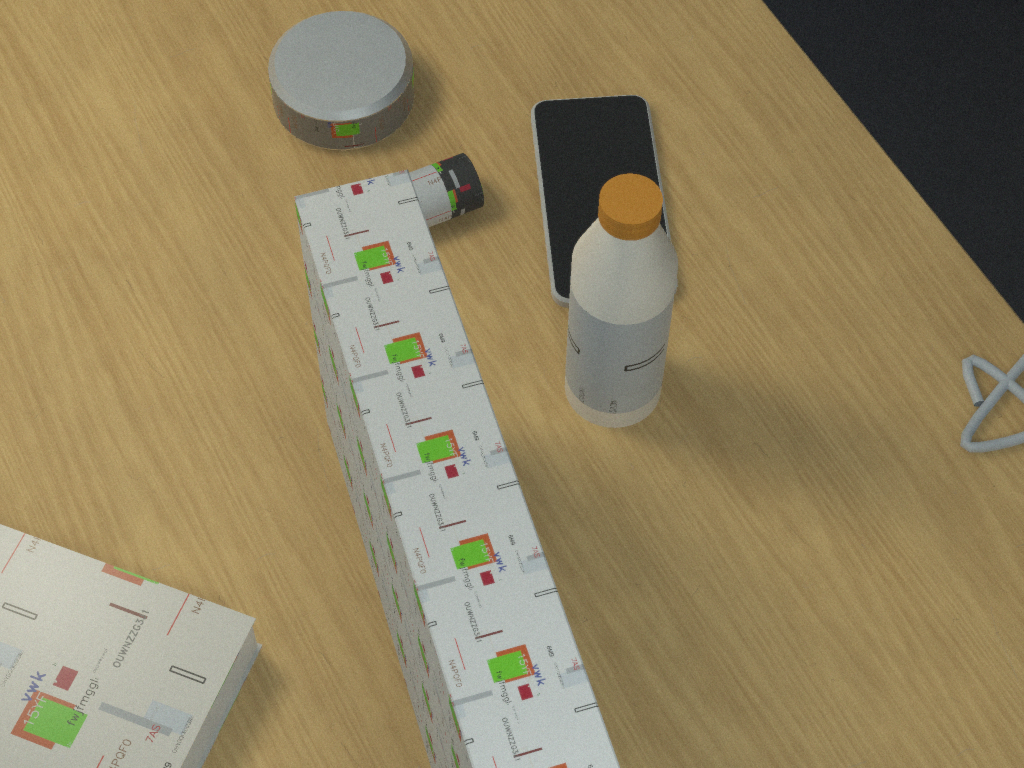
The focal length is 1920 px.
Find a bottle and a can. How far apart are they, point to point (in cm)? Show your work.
Bottle: pixel (620, 306), depth: about 93.5 cm
Can: pixel (342, 80), depth: about 111.5 cm
Offset across the image: about 20.5 cm
Depth offset = 111.5 - 93.5 = 18.0 cm
Straight-line distance = sqrt(offset across the image^2 + depth offset^2) = sqrt(20.5^2 + 18.0^2) = 27.3 cm
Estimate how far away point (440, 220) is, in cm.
108.9
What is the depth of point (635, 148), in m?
1.124
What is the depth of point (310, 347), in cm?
105.9
